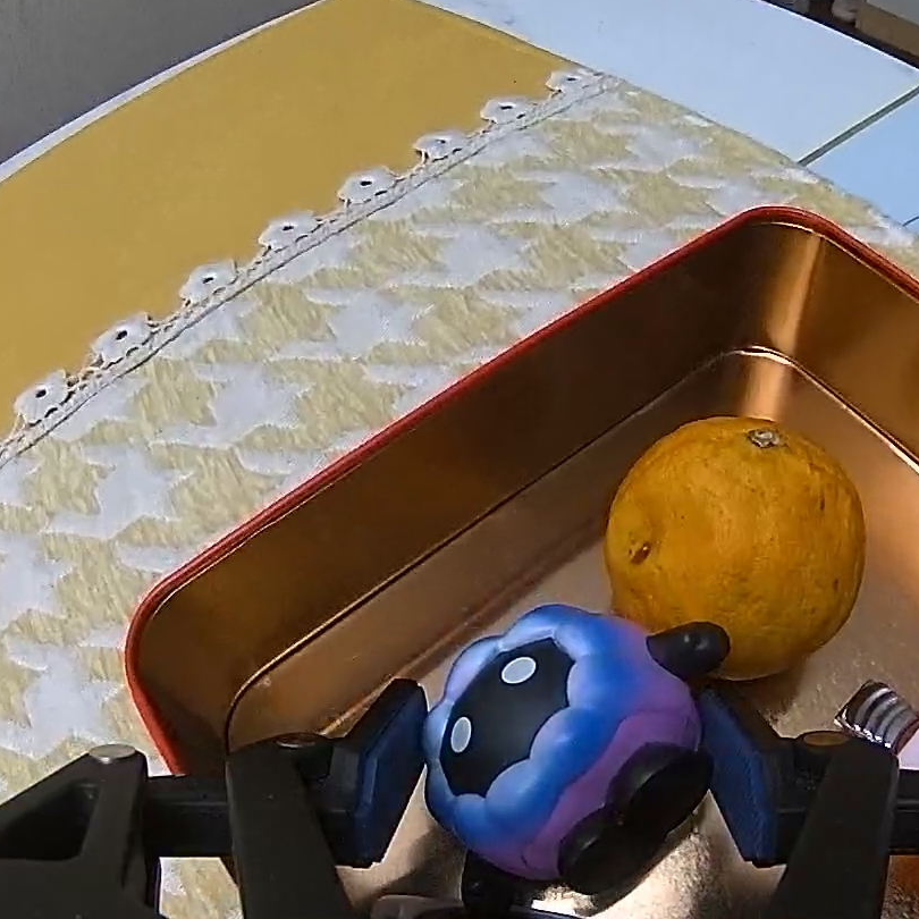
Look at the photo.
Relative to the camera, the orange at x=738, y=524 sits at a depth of 14.9 cm.
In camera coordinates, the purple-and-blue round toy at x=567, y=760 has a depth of 12.3 cm.
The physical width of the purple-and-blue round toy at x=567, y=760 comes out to 4.8 cm.
